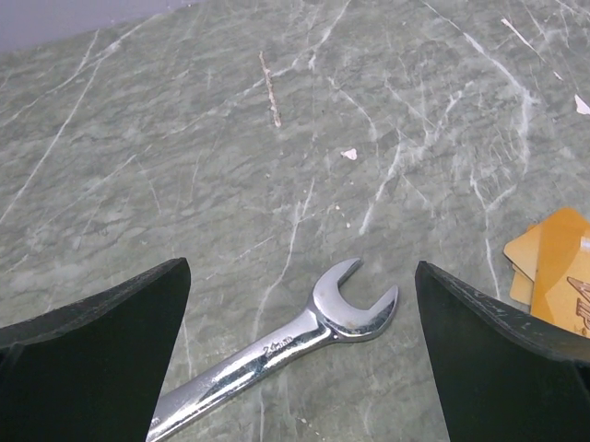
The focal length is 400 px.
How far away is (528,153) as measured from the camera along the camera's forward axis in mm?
270

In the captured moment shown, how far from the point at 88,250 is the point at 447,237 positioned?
0.807ft

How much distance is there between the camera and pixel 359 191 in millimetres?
277

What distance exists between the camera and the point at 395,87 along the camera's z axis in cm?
32.7

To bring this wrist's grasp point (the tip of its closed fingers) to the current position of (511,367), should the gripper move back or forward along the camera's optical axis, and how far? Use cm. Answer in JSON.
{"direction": "back", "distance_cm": 7.4}

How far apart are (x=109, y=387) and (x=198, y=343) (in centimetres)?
14.5

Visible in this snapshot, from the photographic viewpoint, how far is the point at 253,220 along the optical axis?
279 mm

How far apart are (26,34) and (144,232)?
1.049 feet

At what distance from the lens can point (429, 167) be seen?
0.278 metres

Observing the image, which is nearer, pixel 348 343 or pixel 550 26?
pixel 348 343

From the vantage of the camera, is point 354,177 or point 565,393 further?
point 354,177

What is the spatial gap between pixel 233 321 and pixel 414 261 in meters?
0.116

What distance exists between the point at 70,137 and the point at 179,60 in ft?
0.408

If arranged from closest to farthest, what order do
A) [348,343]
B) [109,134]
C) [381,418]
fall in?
[381,418], [348,343], [109,134]

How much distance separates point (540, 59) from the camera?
1.047 feet

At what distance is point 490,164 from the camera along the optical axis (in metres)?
0.271

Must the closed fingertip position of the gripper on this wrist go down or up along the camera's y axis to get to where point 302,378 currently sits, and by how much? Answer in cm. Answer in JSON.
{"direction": "down", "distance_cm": 6.8}

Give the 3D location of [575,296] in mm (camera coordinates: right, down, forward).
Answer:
(155, 42, 210)

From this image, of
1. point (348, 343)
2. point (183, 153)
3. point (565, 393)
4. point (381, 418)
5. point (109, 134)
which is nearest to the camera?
point (565, 393)

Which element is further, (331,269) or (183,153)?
(183,153)

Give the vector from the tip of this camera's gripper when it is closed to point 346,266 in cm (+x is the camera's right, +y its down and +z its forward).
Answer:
(2.9, 0.9, 9.1)

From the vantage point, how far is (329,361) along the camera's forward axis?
219 mm

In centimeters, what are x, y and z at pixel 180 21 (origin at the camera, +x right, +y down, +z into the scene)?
(-12.3, -21.4, 43.3)

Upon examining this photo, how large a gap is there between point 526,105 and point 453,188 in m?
0.101

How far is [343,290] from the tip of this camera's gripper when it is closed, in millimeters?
97

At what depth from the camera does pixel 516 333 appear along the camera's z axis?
80mm

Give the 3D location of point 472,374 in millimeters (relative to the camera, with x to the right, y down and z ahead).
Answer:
(43, 38, 94)
